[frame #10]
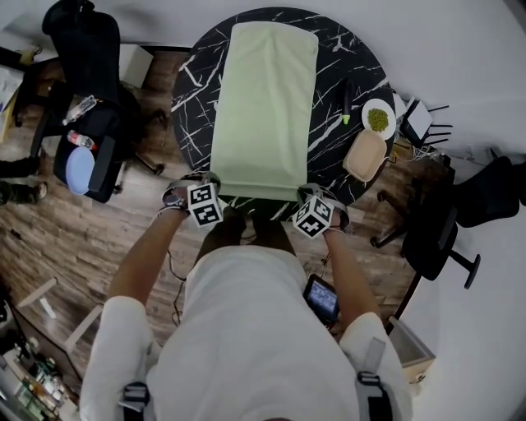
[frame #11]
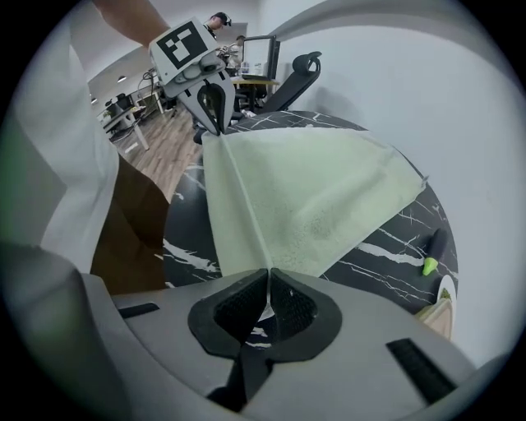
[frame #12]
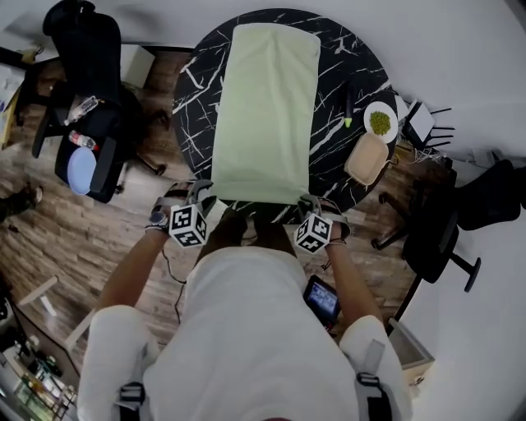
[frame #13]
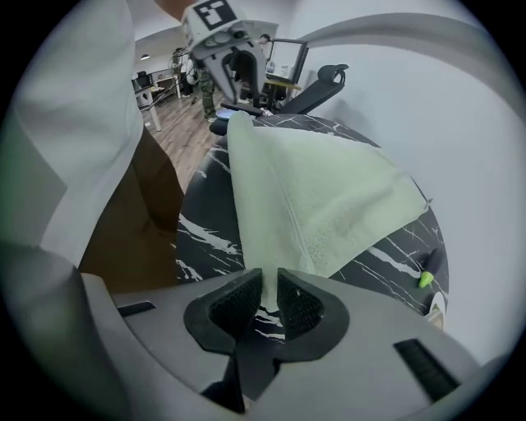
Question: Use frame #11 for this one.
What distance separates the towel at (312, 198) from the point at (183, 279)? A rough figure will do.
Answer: About 187 mm.

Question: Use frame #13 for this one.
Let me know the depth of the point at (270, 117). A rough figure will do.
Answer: About 311 mm.

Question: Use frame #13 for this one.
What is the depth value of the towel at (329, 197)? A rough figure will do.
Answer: About 173 mm.

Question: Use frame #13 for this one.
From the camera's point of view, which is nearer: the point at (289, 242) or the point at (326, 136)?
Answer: The point at (289, 242).

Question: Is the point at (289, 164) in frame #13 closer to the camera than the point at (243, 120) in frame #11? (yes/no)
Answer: Yes.

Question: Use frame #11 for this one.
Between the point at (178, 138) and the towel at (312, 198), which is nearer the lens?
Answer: The towel at (312, 198).

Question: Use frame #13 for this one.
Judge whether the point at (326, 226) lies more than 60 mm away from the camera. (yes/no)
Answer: Yes.

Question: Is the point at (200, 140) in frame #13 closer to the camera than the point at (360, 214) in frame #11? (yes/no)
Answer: No.

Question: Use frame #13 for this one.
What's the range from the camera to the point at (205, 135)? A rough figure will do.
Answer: About 1441 mm.

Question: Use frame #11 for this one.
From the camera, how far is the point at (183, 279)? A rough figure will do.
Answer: About 109 mm.

